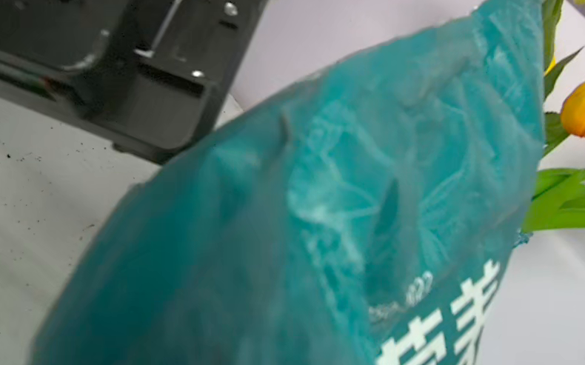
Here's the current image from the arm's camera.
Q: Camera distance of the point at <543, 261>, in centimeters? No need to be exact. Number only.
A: 52
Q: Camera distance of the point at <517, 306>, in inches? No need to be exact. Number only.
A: 21
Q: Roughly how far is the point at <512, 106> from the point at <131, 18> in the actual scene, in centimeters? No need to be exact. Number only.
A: 10
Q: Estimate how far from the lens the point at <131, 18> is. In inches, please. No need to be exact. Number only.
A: 4
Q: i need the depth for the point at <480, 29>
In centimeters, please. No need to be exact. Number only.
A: 13
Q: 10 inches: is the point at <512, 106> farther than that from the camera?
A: Nope.
